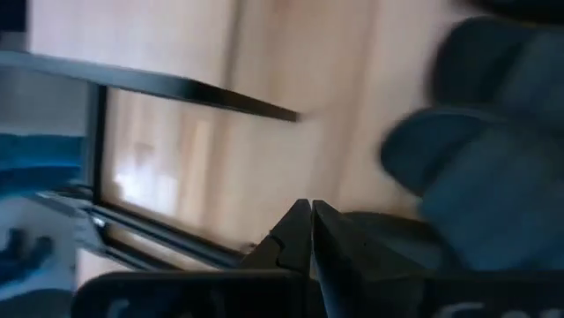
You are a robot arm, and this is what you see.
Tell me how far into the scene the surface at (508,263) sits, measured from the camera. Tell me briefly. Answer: The distance from the camera to the surface at (508,263) is 8in.
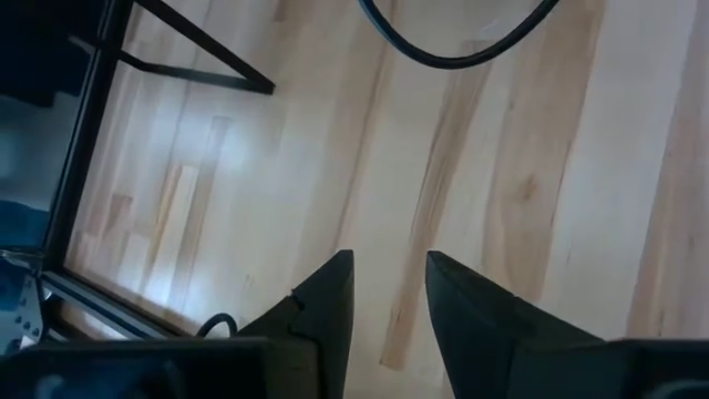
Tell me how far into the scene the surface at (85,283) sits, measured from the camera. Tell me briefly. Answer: The distance from the camera to the surface at (85,283) is 16in.
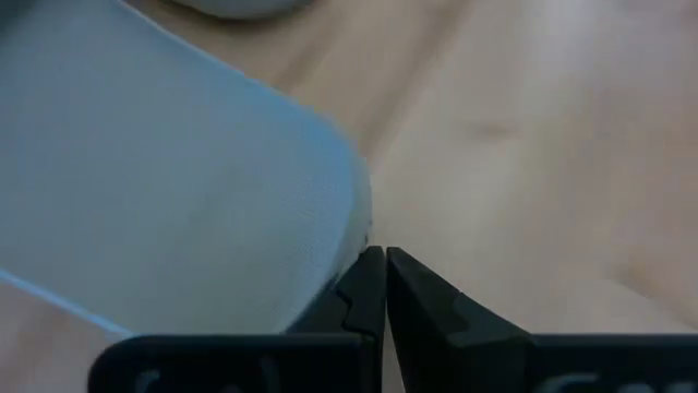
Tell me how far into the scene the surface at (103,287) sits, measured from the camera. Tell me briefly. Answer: The distance from the camera to the surface at (103,287) is 4in.
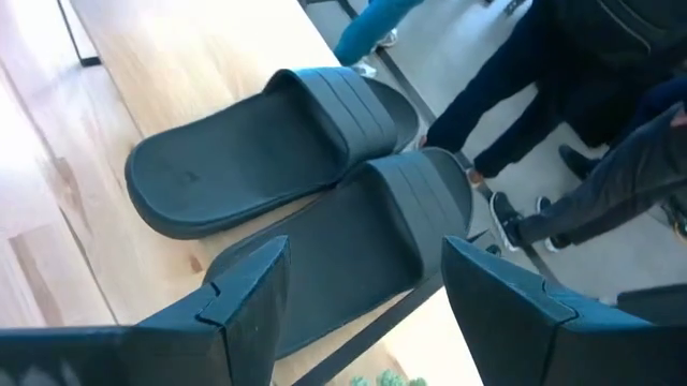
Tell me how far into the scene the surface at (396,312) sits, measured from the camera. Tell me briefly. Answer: The distance from the camera to the surface at (396,312) is 9in.
